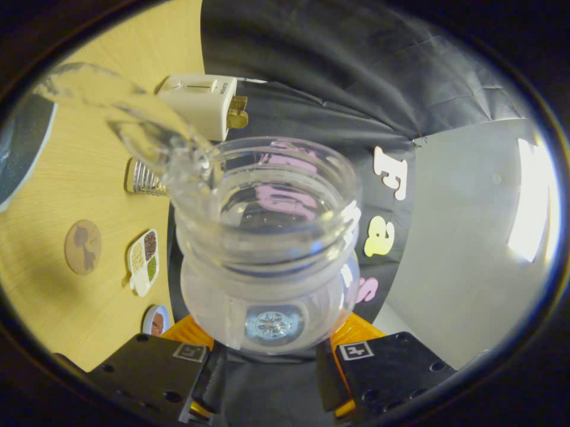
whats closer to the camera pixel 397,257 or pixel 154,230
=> Pixel 154,230.
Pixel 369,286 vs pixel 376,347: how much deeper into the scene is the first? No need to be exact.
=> Approximately 96 centimeters.
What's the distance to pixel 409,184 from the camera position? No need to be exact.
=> Approximately 108 centimeters.
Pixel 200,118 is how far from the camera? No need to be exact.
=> Approximately 32 centimeters.
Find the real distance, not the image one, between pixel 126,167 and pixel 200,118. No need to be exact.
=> Approximately 18 centimeters.
